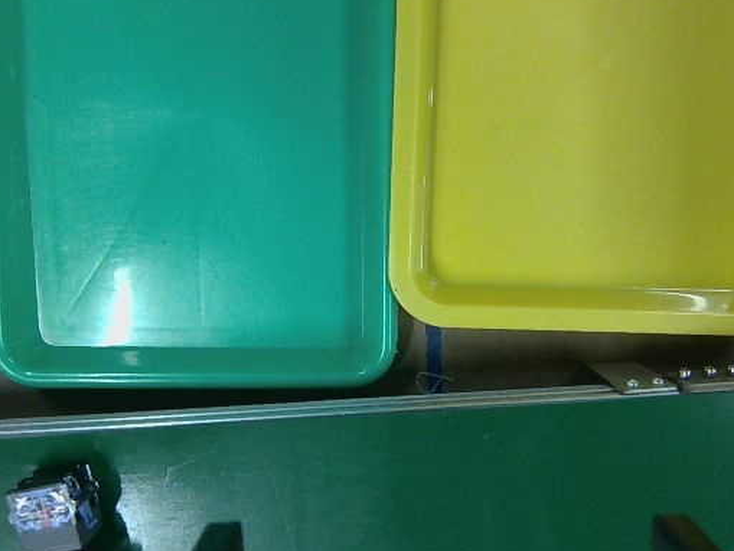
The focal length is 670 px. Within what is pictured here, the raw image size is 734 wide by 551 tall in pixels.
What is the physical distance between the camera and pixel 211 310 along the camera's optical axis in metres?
0.439

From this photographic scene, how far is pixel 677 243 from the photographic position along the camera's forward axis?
0.431m

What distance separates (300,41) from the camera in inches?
16.39

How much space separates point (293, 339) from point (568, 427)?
181 mm

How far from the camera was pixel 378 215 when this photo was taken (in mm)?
414

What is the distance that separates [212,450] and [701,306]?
1.036ft

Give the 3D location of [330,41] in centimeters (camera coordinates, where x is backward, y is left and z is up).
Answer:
(-41.6, 2.2, 14.4)

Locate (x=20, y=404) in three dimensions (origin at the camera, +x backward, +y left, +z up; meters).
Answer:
(-0.449, 0.229, -0.086)

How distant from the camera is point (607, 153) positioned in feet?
1.389

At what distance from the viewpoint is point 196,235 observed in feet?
1.422

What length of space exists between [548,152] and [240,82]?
198 millimetres

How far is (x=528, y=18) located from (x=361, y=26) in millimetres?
103

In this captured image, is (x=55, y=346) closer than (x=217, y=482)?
No

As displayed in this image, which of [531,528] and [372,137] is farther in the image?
[372,137]

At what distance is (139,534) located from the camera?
1.255 ft

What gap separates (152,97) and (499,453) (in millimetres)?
300

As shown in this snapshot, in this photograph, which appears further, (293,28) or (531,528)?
(293,28)

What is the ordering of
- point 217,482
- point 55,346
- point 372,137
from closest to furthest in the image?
1. point 217,482
2. point 372,137
3. point 55,346

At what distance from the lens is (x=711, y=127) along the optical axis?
420 millimetres

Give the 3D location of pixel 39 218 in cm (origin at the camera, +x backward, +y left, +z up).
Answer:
(-43.2, 20.6, 3.6)

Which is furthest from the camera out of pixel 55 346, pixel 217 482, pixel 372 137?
pixel 55 346

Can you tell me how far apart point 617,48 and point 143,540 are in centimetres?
40.9

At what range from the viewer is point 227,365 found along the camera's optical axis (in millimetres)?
428
